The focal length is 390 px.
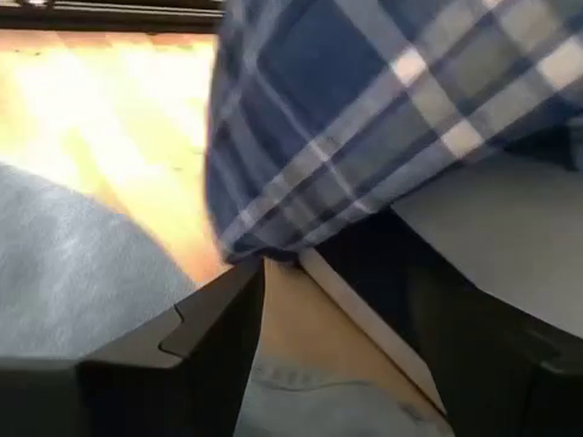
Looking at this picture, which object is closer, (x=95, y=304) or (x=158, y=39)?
(x=95, y=304)

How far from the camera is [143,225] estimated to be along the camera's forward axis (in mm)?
246

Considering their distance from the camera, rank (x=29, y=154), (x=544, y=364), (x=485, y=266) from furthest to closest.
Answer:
(x=29, y=154) → (x=485, y=266) → (x=544, y=364)

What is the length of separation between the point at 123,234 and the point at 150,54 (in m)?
0.27

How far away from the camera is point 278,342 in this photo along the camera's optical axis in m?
0.20

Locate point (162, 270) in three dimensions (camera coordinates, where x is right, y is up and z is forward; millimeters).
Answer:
(-68, -27, 209)

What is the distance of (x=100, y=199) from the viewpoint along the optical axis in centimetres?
25.2

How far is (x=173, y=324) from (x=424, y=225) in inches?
4.21

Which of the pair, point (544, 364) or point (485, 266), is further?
point (485, 266)

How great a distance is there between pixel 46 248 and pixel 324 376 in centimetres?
15.6

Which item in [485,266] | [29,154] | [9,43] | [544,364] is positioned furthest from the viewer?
[9,43]

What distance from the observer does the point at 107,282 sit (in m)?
0.20

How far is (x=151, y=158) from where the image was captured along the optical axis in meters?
0.29

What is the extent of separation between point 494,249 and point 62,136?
0.961ft

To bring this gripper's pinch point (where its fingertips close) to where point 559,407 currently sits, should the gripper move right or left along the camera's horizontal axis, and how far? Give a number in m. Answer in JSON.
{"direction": "right", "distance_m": 0.023}

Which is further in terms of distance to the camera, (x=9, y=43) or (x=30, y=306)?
(x=9, y=43)

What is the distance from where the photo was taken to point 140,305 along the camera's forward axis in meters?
0.19

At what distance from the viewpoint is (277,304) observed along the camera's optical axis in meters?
0.22

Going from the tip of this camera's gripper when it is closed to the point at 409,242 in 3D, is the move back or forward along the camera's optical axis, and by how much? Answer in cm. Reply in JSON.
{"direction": "forward", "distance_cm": 4.9}

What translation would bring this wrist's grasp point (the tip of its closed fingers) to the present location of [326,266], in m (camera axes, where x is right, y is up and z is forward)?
(0.006, -0.008, 0.109)

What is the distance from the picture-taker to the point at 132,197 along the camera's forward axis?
0.26 m

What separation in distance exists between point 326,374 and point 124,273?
0.11 meters

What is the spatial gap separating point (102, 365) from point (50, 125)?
0.32m

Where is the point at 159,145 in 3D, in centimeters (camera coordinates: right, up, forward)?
(-10.2, 5.7, 30.8)

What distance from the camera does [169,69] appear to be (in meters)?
0.40

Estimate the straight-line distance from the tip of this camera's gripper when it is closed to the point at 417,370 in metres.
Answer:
0.11

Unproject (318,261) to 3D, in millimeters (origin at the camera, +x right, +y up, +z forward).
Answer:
(15, -24, 221)
